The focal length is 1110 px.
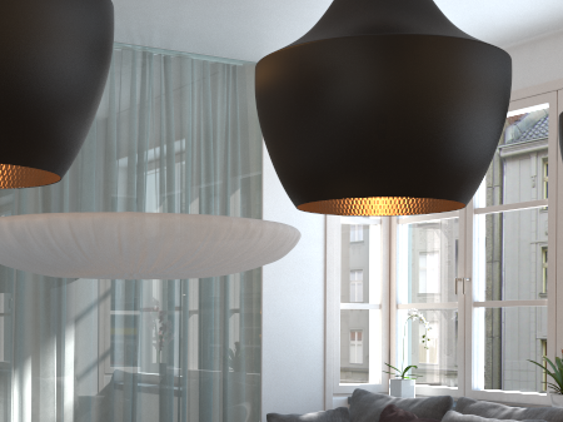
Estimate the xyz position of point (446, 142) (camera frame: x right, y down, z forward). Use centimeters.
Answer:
(24, -10, 168)

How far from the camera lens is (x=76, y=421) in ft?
19.1

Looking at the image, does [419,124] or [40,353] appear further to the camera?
[40,353]

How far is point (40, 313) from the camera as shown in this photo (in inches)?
227

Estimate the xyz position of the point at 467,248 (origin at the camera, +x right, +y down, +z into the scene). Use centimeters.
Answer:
(106, 22, 646)

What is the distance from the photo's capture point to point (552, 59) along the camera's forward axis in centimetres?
603

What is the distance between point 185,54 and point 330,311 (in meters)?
1.75

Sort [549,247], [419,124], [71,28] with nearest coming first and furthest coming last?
1. [71,28]
2. [419,124]
3. [549,247]

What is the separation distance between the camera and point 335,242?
6829 mm

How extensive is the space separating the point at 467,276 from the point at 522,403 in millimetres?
825

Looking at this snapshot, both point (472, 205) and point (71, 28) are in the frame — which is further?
point (472, 205)

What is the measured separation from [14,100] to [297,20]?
456 cm

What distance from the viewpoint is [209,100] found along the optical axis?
644 centimetres

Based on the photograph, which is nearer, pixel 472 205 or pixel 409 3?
pixel 409 3

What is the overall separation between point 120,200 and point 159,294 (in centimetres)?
56

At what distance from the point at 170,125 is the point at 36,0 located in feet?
16.4

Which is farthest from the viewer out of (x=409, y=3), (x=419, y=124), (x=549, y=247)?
(x=549, y=247)

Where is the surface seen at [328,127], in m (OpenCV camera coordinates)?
(0.07, -0.12, 1.67)

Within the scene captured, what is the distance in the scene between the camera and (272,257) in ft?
15.3

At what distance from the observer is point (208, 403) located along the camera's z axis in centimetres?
625

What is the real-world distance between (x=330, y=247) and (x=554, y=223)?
1441mm

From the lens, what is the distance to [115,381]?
595cm

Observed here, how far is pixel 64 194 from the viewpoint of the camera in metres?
5.90
